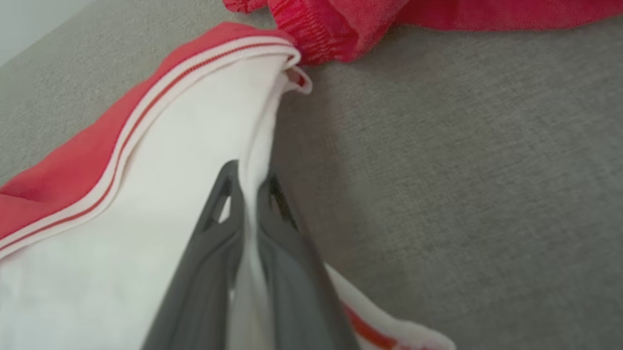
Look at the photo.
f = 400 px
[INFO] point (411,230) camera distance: 136 millimeters
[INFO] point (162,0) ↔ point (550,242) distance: 237 millimeters
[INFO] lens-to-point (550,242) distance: 125 millimeters
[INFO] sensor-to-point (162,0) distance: 236 millimeters
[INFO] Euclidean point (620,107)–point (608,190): 27 millimeters
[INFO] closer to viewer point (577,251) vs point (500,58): point (577,251)
